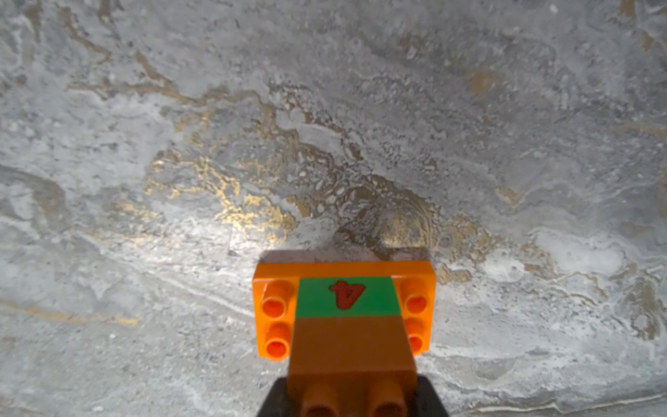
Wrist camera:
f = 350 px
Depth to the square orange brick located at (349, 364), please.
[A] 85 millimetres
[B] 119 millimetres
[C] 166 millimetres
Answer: A
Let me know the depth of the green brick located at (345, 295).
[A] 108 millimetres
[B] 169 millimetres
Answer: A
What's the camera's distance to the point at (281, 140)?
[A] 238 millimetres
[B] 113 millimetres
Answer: B
